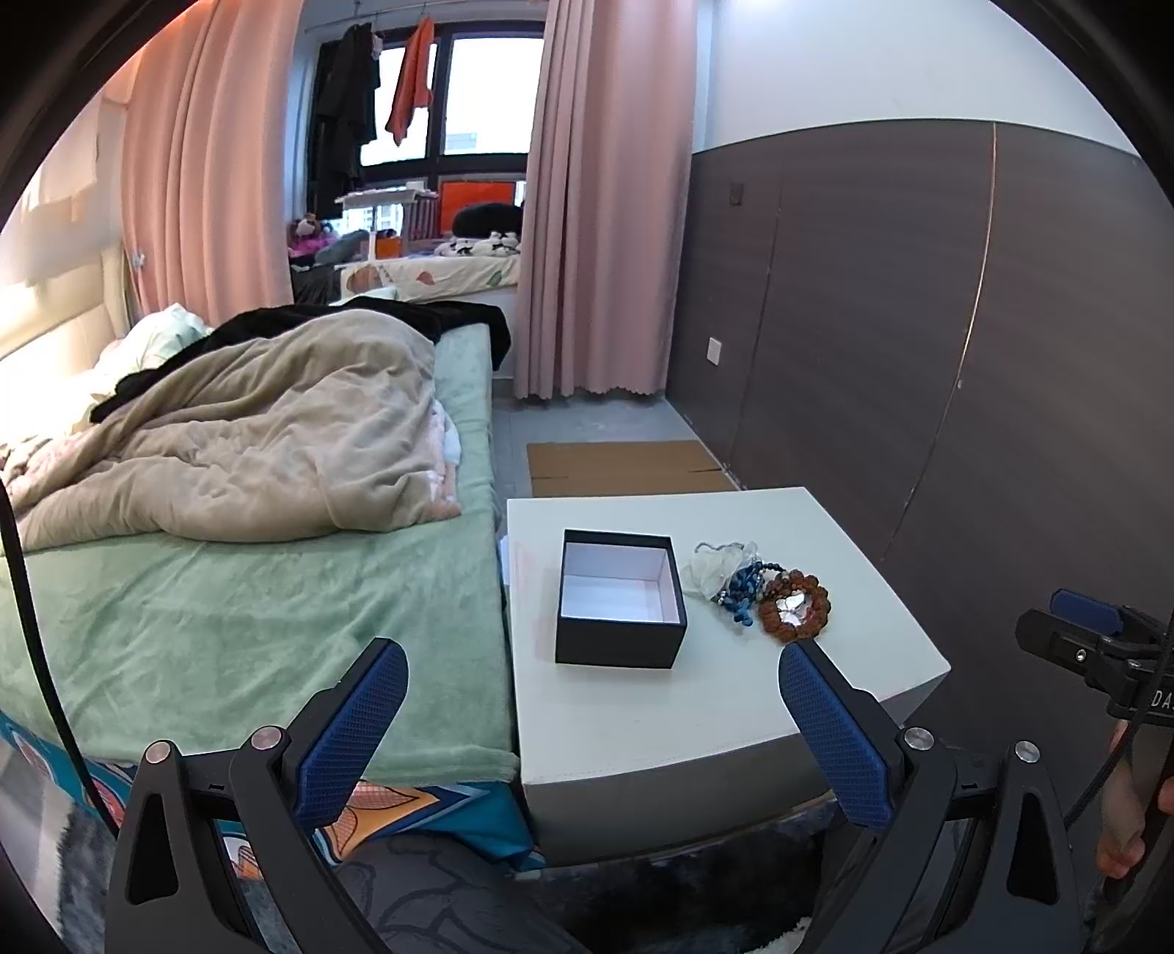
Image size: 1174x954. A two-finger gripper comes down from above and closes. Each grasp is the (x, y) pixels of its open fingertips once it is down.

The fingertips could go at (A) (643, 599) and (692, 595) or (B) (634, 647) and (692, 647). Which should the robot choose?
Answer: A

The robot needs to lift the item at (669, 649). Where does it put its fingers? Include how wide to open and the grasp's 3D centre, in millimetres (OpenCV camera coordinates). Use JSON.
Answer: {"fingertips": [[649, 600], [687, 600]], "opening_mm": 36, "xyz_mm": [72, 84, 413]}

